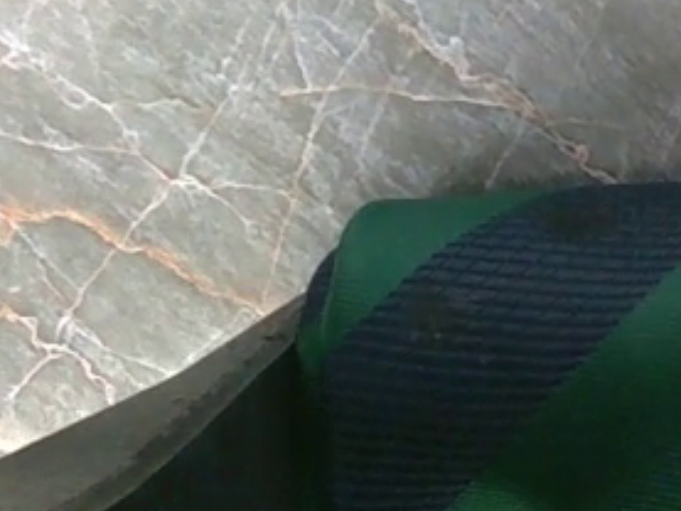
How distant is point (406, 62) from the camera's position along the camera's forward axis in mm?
143

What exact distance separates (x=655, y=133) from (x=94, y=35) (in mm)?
76

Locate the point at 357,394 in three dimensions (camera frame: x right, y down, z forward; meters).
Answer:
(0.002, 0.015, 0.119)

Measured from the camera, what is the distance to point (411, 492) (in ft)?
0.39

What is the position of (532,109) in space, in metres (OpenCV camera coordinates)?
(0.026, -0.020, 0.142)

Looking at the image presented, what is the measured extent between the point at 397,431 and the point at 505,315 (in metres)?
0.02

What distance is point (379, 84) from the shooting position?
14.5cm

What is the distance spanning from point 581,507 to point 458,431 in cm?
1.5

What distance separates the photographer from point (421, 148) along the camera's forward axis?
14.7 cm

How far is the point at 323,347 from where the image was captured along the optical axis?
0.12 m

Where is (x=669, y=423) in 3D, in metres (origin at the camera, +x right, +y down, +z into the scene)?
(0.034, 0.018, 0.108)

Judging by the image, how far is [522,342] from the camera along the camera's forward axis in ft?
0.37

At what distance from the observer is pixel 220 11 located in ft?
0.48

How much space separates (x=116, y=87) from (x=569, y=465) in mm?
81

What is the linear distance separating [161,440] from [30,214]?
7.4 centimetres

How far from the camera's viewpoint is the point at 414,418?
0.12 metres

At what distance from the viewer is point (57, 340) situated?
0.17 meters
